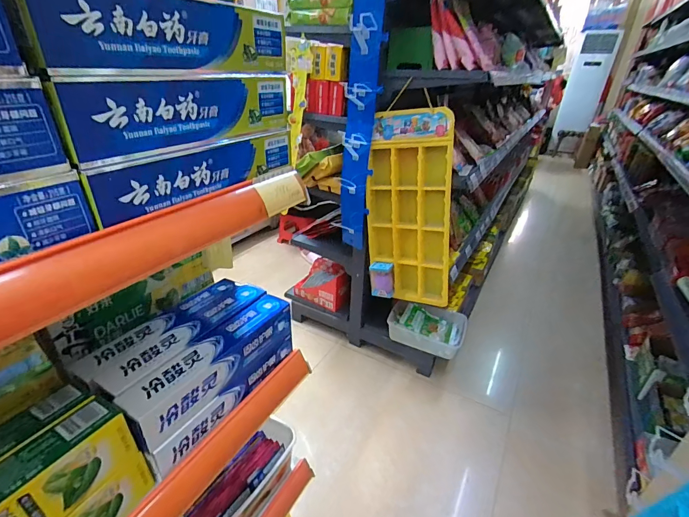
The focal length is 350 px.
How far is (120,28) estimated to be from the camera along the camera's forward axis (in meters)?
0.229

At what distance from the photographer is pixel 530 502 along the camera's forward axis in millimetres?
943

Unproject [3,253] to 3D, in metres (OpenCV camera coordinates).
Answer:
(-0.205, -0.003, 0.212)

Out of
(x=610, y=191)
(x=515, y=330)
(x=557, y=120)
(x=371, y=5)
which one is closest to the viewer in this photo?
(x=371, y=5)

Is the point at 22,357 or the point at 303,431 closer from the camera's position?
the point at 22,357

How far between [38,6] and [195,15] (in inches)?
4.04

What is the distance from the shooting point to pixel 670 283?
0.908 meters

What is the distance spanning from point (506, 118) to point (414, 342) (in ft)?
3.244

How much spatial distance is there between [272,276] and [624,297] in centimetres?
206.1

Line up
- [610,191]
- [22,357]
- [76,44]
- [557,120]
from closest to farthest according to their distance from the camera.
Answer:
[76,44] < [22,357] < [610,191] < [557,120]

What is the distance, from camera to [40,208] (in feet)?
0.728

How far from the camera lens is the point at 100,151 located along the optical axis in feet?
0.786

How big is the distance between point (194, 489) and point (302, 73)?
1.075m

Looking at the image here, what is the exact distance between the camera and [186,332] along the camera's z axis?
0.447m

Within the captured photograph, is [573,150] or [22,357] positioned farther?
[573,150]

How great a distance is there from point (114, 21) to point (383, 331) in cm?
154.7

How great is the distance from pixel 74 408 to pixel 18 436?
4.1 cm

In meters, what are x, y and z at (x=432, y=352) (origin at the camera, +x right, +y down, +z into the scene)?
(0.378, 0.400, 1.508)

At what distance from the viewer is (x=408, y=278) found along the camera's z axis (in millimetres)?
1357

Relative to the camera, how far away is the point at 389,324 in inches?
63.50

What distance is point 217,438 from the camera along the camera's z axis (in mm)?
437

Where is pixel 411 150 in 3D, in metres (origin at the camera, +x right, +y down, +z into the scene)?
(0.199, -0.320, 1.042)
